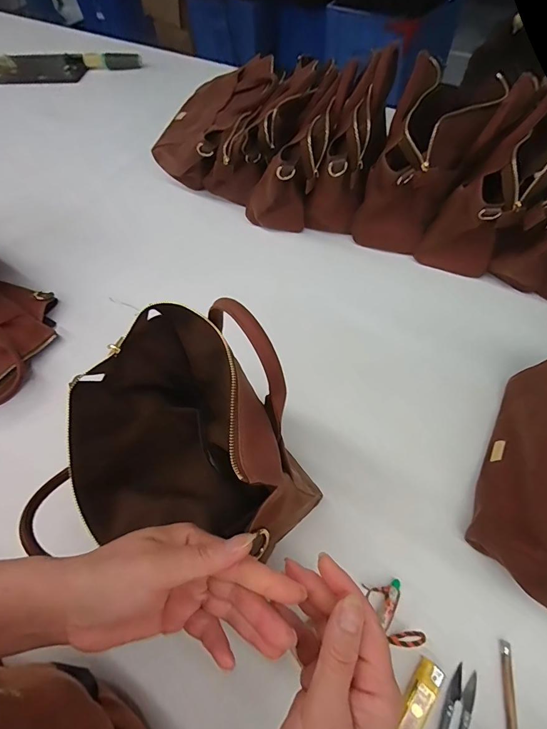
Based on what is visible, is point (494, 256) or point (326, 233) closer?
point (494, 256)

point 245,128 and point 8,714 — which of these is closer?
point 8,714

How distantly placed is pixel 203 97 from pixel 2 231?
1.673ft

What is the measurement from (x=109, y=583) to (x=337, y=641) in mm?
136

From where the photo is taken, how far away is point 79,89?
4.040 ft

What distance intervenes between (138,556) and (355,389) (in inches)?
16.21

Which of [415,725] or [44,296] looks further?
[44,296]

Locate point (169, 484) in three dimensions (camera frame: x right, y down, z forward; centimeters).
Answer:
(-10.2, 11.8, 36.3)

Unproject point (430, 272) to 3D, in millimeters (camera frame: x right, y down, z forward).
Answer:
(289, -169, 681)

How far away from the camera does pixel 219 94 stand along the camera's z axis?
2.572 feet

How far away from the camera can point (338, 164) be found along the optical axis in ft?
1.86

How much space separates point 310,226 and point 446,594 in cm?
63.8

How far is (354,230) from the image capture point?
673 millimetres

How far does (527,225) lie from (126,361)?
542mm

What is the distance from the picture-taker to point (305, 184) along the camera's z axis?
62.2 cm

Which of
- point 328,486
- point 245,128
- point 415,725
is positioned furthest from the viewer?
point 245,128

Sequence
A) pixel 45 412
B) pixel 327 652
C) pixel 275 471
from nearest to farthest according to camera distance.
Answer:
1. pixel 327 652
2. pixel 275 471
3. pixel 45 412

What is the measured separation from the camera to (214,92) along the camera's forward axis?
79.9cm

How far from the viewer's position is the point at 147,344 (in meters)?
0.40

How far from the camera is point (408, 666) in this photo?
1.206 feet

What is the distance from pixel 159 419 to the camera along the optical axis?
0.39 m

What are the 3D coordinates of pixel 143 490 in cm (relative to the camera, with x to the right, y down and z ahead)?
(-12.5, 12.1, 35.4)

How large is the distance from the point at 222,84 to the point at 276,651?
962 mm
